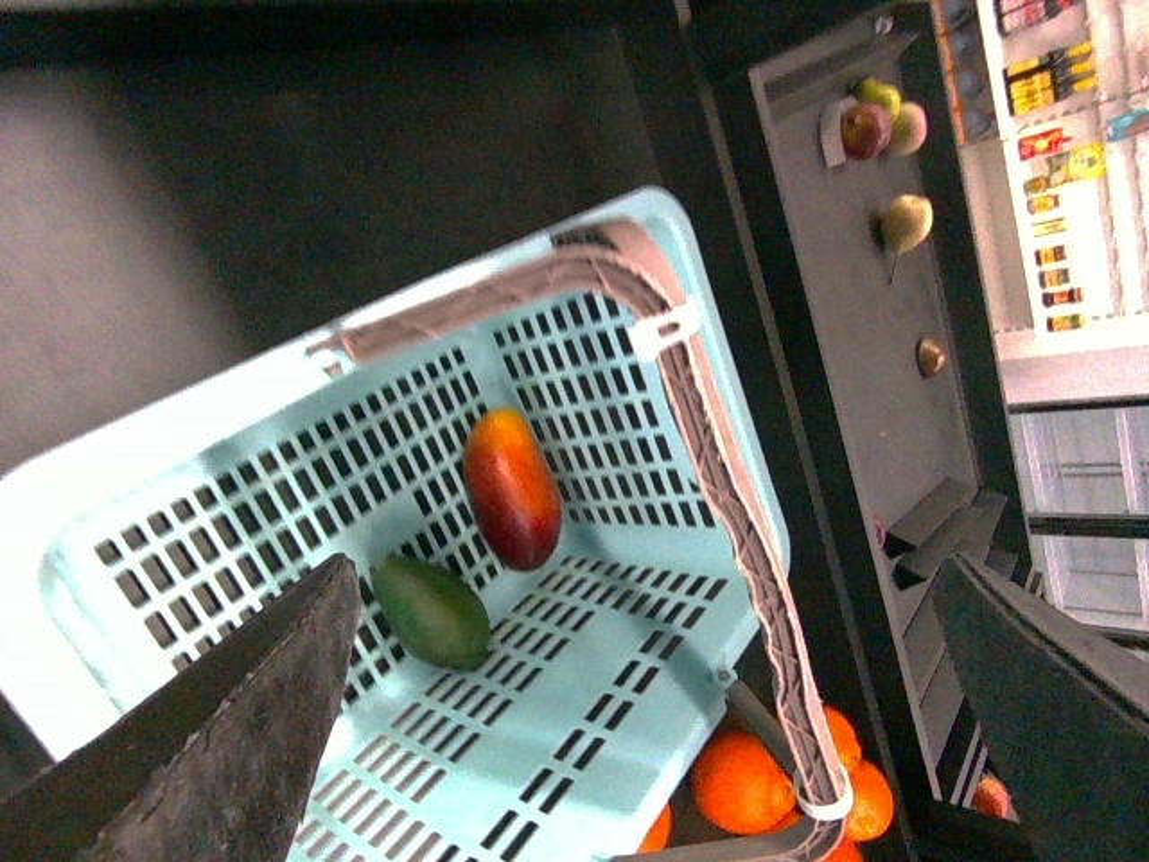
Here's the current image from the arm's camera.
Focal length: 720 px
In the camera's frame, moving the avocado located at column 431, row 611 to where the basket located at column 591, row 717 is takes 10.0 centimeters to the right, 5.5 centimeters down and 3.0 centimeters back.
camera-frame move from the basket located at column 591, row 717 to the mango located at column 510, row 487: 5.5 centimeters to the left, 13.0 centimeters up and 8.1 centimeters forward
